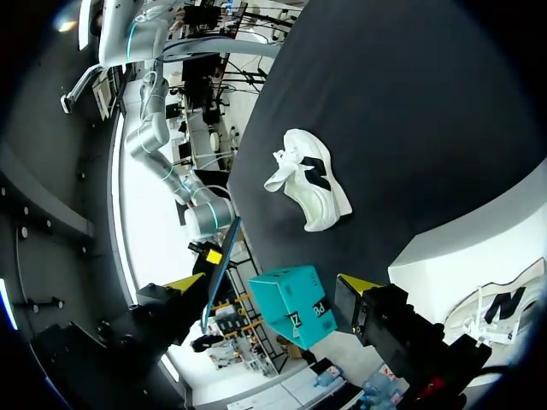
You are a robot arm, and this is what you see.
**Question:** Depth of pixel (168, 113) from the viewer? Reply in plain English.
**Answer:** Relative to the camera, pixel (168, 113) sits at a depth of 3.46 meters.

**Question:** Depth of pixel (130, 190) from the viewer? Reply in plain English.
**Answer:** Relative to the camera, pixel (130, 190) sits at a depth of 2.89 meters.

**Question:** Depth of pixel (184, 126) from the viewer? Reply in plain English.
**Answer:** Relative to the camera, pixel (184, 126) sits at a depth of 3.44 meters.

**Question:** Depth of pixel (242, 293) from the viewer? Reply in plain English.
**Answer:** Relative to the camera, pixel (242, 293) sits at a depth of 3.17 meters.

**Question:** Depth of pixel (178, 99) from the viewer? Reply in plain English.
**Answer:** Relative to the camera, pixel (178, 99) sits at a depth of 3.82 meters.

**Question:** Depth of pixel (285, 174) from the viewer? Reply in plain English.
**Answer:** Relative to the camera, pixel (285, 174) sits at a depth of 0.40 meters.

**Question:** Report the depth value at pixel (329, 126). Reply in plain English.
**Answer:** Pixel (329, 126) sits 0.40 meters from the camera.

